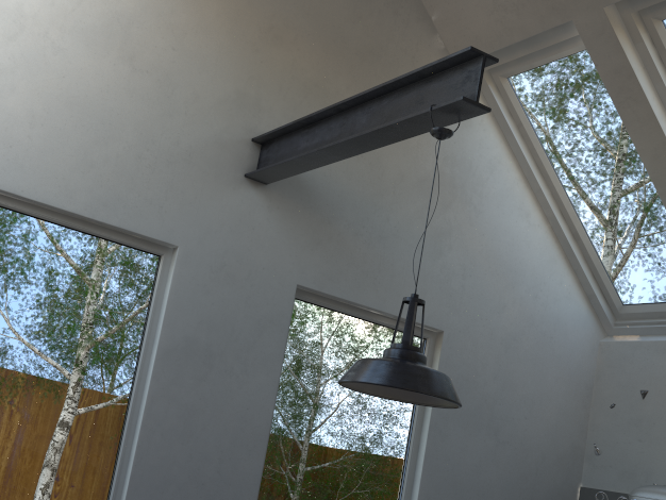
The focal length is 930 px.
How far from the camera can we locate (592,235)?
588 cm

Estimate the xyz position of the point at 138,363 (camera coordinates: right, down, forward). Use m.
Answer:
(-0.93, 0.54, 4.37)

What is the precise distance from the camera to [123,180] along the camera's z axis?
14.3 ft

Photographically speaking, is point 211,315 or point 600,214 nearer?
point 211,315

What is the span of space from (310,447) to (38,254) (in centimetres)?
174

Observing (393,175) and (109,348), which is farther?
(393,175)

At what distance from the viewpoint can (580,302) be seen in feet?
19.7

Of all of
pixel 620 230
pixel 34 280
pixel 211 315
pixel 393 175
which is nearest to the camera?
pixel 34 280

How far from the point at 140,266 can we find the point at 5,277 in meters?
0.68

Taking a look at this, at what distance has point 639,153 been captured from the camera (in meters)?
5.12

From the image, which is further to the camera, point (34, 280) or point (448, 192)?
point (448, 192)

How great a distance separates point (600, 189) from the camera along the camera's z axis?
5.66 metres

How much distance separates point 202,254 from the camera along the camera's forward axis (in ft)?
15.0

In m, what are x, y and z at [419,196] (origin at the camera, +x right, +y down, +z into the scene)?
(0.47, -0.30, 5.38)

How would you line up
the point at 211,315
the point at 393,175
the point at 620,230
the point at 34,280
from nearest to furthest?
1. the point at 34,280
2. the point at 211,315
3. the point at 393,175
4. the point at 620,230

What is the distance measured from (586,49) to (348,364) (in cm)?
199

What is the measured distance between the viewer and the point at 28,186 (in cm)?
408

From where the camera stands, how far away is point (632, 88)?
4951 millimetres

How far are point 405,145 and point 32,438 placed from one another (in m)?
2.62

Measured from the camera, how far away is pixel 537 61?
5.42 meters

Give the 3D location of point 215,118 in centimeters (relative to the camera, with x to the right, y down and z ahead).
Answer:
(-58, -66, 468)

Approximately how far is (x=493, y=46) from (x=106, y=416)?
2917mm

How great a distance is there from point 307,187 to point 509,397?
5.69ft
